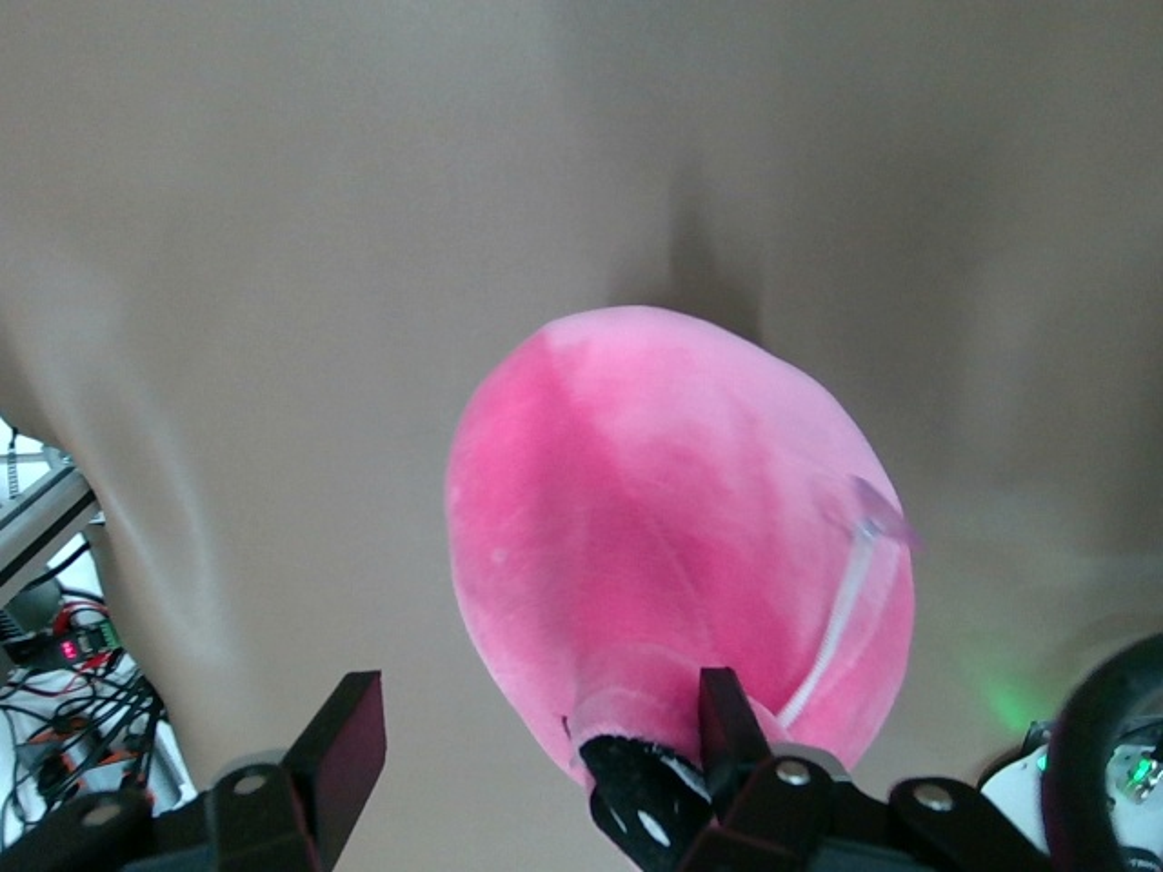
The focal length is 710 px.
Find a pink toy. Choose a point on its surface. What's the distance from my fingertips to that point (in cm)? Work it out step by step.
Where the fingertips would meet: pixel (539, 694), depth: about 16.4 cm
Pink toy: pixel (673, 507), depth: about 18.5 cm
Forward = object depth - fingertip depth = 18.5 - 16.4 = 2.1 cm
Right of the fingertips: about 3.4 cm
Down from the fingertips: about -4.2 cm
Straight-line distance = sqrt(forward^2 + right^2 + down^2) = sqrt(2.1^2 + 3.4^2 + (-4.2)^2) = 5.8 cm
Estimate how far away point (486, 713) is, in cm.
75.5
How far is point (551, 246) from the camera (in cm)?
53.4
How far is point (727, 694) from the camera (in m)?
0.140
